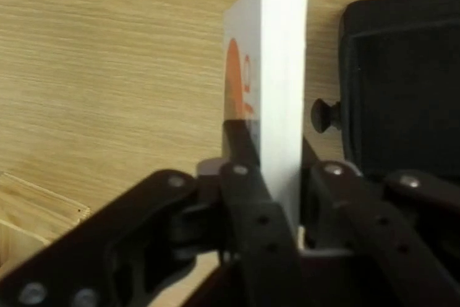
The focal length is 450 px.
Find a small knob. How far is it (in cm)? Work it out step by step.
Position in the image: (326, 116)
Edges: (310, 115), (341, 115)
Size in pixels = 341 − 310 = 31 px
Real size ≈ 2.3 cm
Depth = focal length × real size ÷ size in pixels = 450 × 2.3 ÷ 31 = 33.4 cm
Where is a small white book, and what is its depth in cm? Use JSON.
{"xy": [282, 76], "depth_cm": 13.6}
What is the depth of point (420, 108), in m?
0.32
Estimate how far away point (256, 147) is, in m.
0.15
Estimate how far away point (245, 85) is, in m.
0.16
